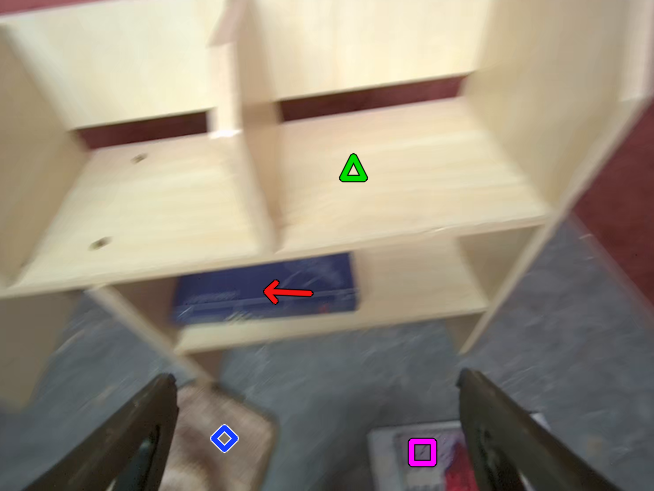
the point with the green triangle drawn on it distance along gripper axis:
7.2 inches
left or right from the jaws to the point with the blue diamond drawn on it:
left
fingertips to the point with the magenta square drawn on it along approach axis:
4.8 inches
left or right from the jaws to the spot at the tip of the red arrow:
left
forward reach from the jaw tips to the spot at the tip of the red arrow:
6.7 inches
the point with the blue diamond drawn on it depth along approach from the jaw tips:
5.4 inches
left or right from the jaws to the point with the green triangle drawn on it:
right
